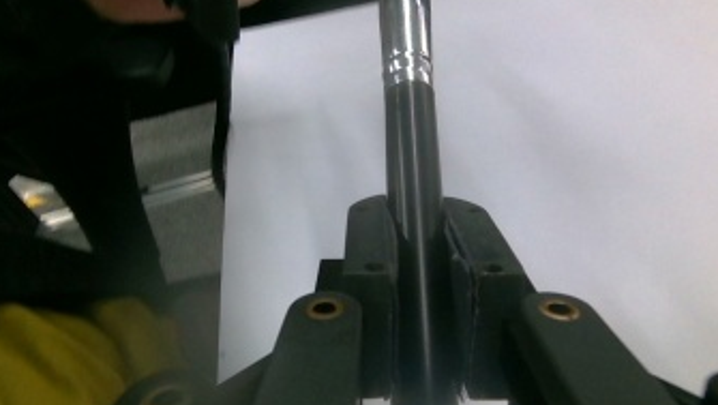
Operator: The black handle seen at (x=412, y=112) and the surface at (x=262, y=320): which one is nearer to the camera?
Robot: That's the black handle seen at (x=412, y=112).
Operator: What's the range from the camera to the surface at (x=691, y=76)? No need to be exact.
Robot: Estimated at 33 cm.
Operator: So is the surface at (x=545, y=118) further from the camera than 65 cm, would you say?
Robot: no
